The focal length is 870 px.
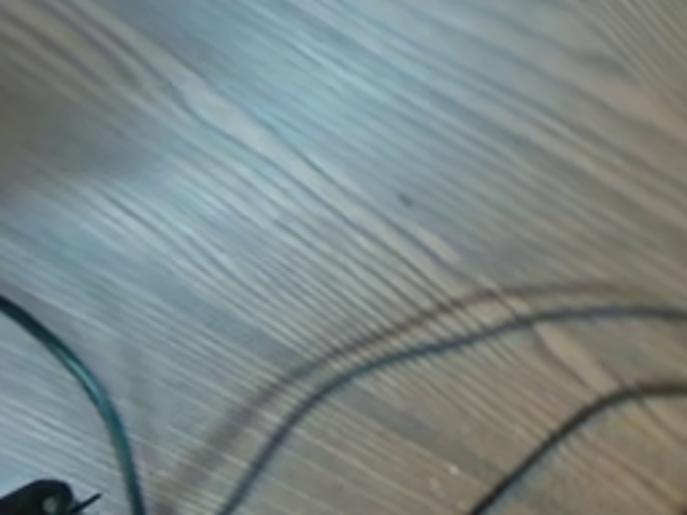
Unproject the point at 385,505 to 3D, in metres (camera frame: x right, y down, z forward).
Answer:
(0.021, 0.115, 0.413)

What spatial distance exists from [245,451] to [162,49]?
16.8 cm

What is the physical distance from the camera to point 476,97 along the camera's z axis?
37.5cm

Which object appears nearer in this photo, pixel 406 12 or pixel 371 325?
pixel 406 12

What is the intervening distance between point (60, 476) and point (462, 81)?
22.4cm

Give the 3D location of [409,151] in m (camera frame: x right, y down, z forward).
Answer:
(0.029, -0.045, 0.372)

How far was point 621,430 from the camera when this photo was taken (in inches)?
17.59

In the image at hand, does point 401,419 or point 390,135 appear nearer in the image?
point 390,135

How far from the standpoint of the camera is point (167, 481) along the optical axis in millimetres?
378

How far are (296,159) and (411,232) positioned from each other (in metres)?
0.060

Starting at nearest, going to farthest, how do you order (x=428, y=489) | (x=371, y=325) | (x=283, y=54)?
(x=283, y=54), (x=371, y=325), (x=428, y=489)

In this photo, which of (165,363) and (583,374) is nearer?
(165,363)

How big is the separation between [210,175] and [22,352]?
9.3cm

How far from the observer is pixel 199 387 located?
37.2 cm

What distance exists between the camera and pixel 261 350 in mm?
376

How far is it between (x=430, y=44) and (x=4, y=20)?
156 mm

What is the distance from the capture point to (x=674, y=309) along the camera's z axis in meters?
0.438

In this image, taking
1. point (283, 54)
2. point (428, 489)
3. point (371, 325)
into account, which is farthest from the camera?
point (428, 489)

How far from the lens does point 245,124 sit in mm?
350

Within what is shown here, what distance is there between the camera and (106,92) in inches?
13.14

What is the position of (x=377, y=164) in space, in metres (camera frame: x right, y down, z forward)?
(0.015, -0.039, 0.370)

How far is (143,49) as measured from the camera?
333 millimetres
